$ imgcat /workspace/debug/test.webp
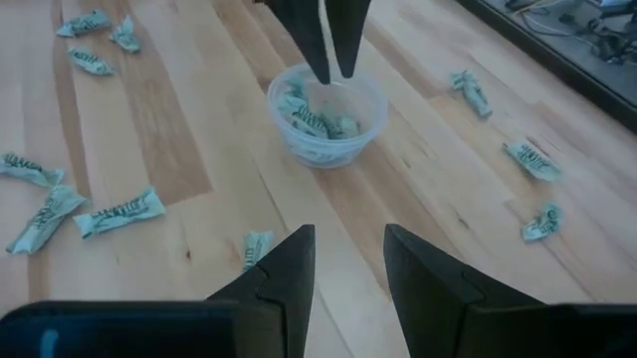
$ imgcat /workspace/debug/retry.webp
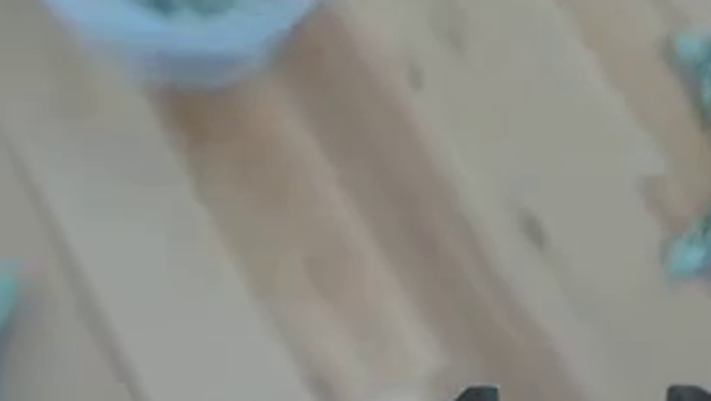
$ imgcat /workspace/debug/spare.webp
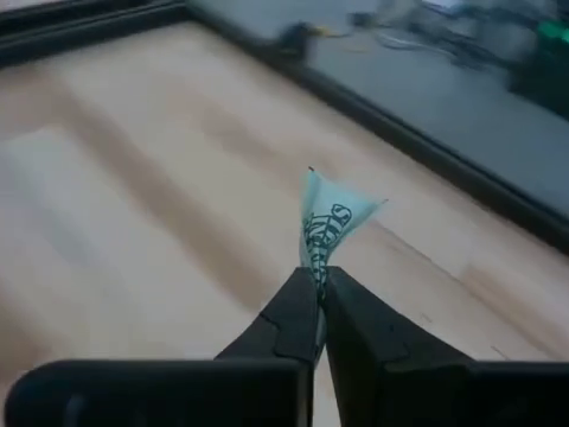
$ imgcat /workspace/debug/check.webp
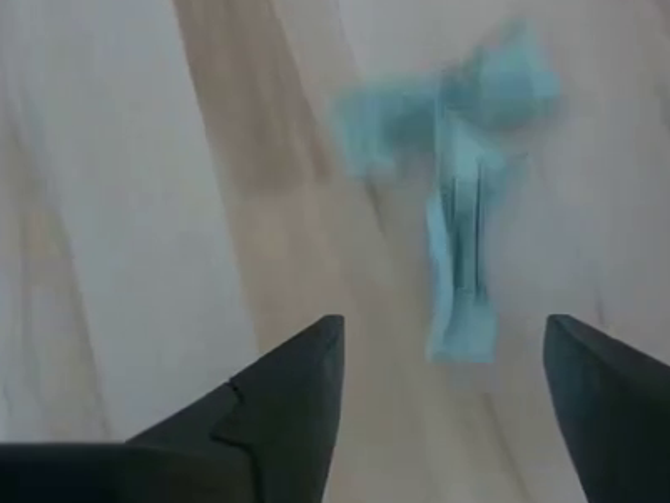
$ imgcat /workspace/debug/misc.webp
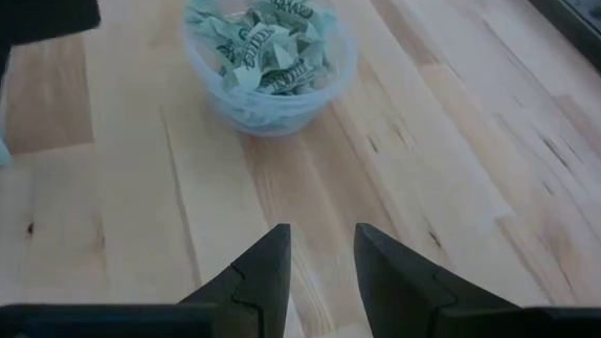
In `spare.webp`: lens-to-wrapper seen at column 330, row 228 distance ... 5.5 inches
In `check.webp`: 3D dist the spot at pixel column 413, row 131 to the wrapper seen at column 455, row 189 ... 0.7 inches
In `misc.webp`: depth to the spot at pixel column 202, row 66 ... 7.2 inches
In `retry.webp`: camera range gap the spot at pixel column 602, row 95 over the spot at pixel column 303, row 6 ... 2.9 inches
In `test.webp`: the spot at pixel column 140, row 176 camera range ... 10.9 inches
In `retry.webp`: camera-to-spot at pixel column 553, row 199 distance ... 12.7 inches
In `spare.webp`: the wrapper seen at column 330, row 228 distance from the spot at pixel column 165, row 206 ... 7.0 inches
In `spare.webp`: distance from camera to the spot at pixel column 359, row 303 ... 3.2 inches
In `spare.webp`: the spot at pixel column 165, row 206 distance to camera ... 11.2 inches
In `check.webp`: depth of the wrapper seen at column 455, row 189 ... 4.8 inches
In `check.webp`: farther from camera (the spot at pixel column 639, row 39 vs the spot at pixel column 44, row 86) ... The spot at pixel column 44, row 86
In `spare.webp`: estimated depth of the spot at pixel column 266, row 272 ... 10.3 inches
